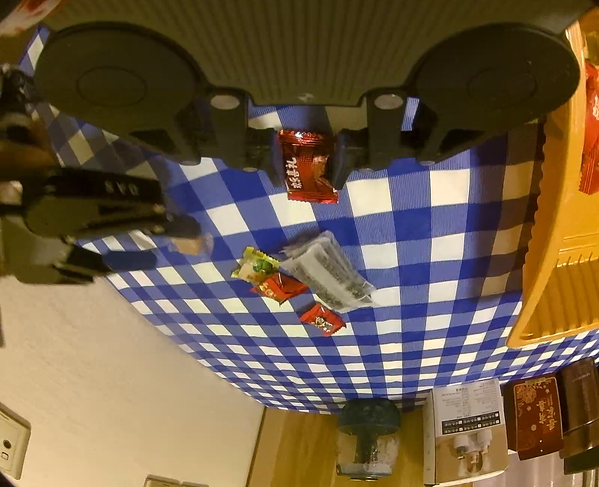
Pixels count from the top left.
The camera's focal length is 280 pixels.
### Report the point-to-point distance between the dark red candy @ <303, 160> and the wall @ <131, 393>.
410 mm

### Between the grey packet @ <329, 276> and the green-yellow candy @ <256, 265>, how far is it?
64 mm

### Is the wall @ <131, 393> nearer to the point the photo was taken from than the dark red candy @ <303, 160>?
nope

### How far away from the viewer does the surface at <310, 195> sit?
159 mm

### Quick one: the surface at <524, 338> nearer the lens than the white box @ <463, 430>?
yep

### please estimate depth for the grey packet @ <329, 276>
209 mm

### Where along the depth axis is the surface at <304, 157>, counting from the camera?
139 mm

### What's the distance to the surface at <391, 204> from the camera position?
181 mm

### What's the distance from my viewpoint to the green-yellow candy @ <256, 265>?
232 mm

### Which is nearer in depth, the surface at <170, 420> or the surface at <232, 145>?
the surface at <232, 145>

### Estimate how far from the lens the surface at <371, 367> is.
372 mm

